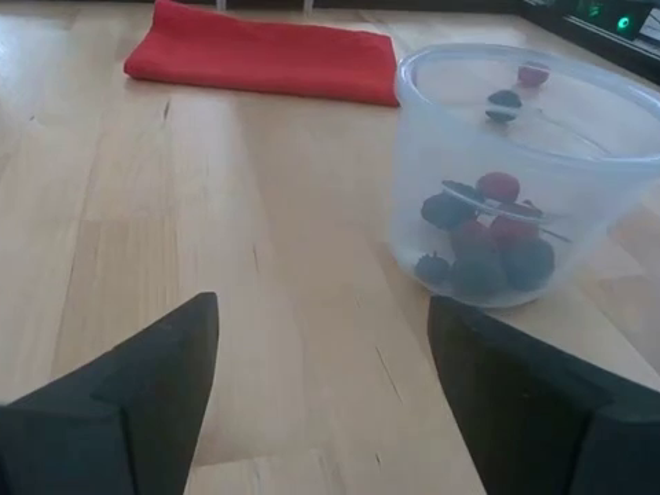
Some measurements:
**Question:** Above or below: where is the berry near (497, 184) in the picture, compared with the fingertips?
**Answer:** Above.

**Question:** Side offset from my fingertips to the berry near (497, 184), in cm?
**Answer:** Right by 6.4 cm.

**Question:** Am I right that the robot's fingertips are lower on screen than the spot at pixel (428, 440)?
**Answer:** No.

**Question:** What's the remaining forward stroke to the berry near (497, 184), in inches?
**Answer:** 2.4 in.

